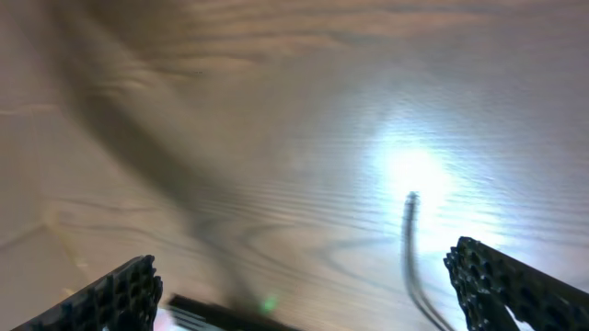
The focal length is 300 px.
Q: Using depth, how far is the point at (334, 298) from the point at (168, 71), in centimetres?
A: 32.9 centimetres
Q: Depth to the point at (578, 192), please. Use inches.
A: 8.0 inches
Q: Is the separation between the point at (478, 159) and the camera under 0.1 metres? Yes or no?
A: no
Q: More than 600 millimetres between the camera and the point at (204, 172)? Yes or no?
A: no
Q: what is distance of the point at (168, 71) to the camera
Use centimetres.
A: 33.2 centimetres
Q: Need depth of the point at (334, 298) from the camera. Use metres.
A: 0.363 metres
